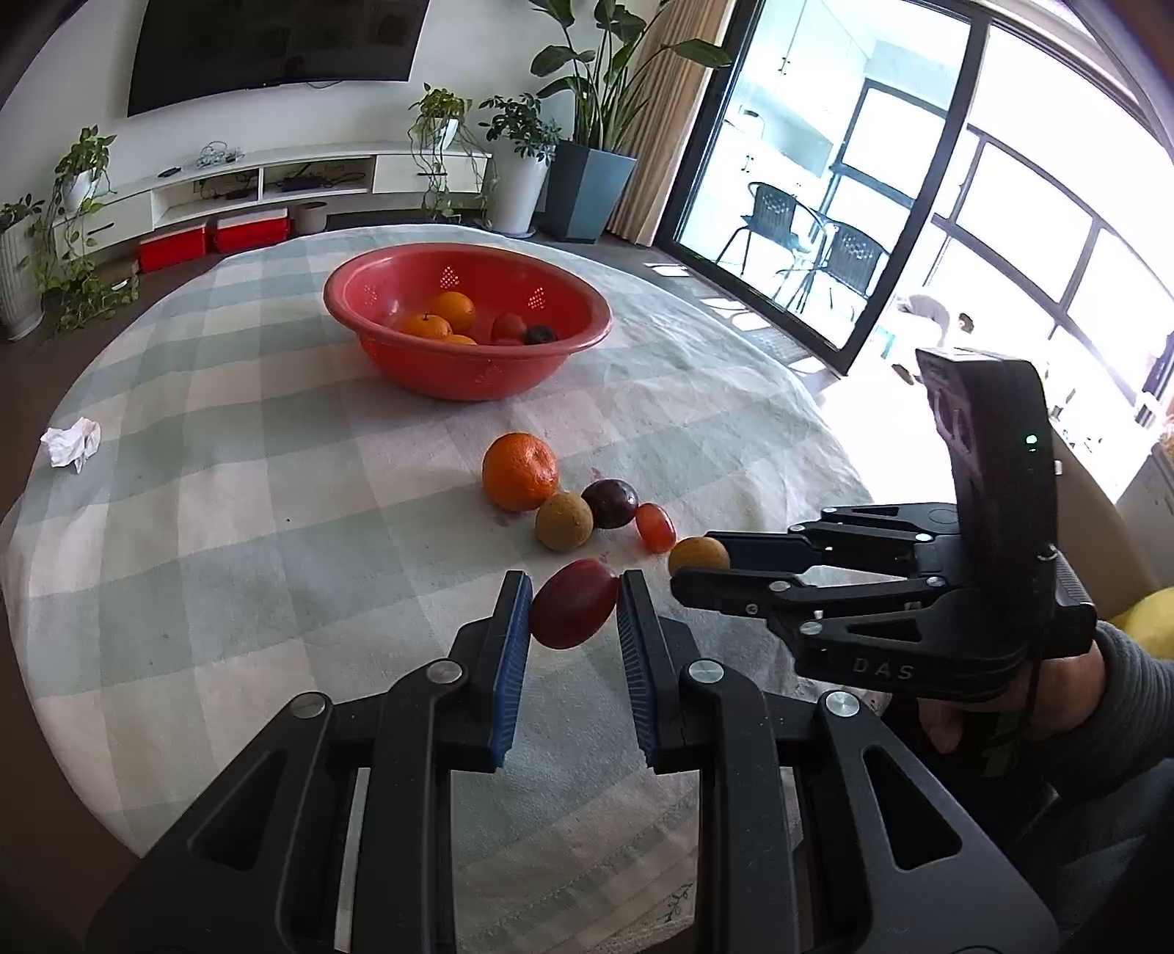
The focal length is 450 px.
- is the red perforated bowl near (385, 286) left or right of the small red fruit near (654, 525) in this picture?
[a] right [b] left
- [b]
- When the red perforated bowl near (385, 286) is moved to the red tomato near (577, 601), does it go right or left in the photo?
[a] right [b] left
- [a]
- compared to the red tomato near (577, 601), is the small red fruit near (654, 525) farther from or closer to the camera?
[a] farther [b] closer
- [a]
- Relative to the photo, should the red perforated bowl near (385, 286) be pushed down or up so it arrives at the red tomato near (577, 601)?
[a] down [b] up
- [a]
